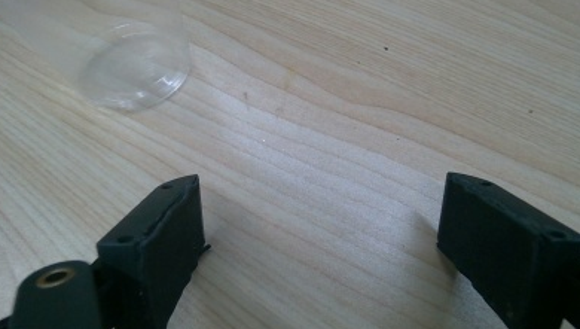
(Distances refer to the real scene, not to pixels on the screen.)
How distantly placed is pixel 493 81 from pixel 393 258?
0.093m

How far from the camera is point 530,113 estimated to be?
0.128m

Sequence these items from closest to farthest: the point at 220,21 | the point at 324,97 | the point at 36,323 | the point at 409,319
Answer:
the point at 36,323 < the point at 409,319 < the point at 324,97 < the point at 220,21

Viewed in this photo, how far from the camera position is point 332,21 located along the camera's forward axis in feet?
0.517

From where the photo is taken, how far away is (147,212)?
0.227ft

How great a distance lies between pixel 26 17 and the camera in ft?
0.529

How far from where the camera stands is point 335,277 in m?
0.098

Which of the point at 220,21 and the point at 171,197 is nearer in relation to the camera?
the point at 171,197

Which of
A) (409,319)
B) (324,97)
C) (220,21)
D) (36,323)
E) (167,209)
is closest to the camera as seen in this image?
(36,323)

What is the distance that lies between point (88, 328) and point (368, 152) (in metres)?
0.098

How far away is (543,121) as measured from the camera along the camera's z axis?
0.415 feet

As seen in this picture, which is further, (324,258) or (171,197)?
(324,258)

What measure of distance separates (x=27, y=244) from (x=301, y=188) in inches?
3.58

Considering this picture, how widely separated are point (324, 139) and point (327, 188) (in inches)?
0.81

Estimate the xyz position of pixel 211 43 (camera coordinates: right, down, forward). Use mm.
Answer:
(-36, -56, 150)

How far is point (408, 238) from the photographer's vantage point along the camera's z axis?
10.4cm

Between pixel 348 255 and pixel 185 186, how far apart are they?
5.4cm

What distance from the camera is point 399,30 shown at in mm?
154

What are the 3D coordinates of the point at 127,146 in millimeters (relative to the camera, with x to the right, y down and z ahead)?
(-62, -7, 123)

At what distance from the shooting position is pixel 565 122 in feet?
0.414

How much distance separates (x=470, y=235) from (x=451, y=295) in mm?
30

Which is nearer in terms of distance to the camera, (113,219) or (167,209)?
(167,209)

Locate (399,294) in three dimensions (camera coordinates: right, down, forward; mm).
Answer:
(33, 39, 95)
